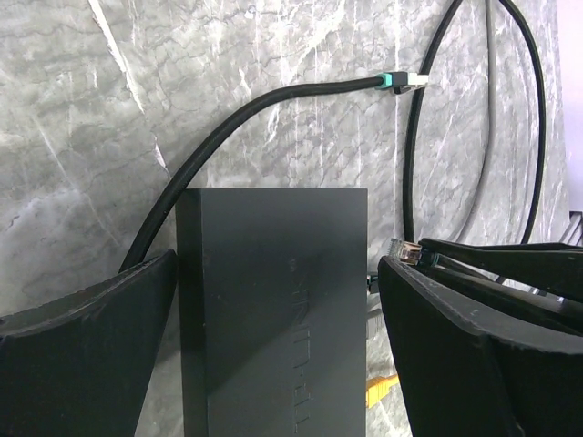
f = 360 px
Is the yellow plug positioned less than 18 cm from the arm's fingertips? (yes/no) -> yes
